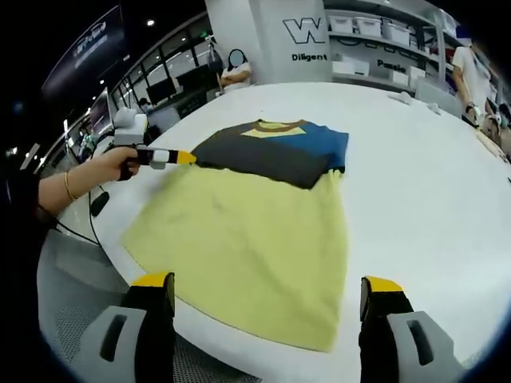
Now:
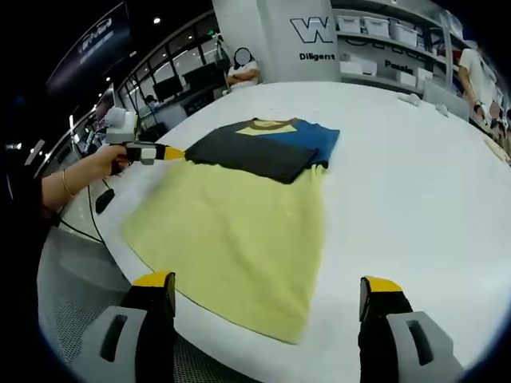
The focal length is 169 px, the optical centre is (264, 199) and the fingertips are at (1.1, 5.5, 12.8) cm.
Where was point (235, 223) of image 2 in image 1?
[249, 230]
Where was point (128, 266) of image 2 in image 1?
[128, 270]
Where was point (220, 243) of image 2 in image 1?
[233, 251]
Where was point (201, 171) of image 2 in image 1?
[210, 175]
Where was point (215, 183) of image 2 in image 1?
[227, 188]
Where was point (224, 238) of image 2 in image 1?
[238, 245]
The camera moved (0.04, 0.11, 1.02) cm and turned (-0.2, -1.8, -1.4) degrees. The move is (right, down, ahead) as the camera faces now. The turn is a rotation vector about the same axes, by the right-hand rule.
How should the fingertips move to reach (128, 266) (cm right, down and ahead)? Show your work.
In image 1: (128, 270)
Lens distortion: too large to triangulate
Estimated depth ~ 19.7 cm
Right of the camera ~ -22.8 cm
Down from the camera ~ 11.2 cm
Offset = (right, down, depth) - fingertips = (-22.8, 11.2, 19.7) - (1.1, 5.5, 12.8) = (-23.9, 5.7, 6.9) cm
Between the fingers? no
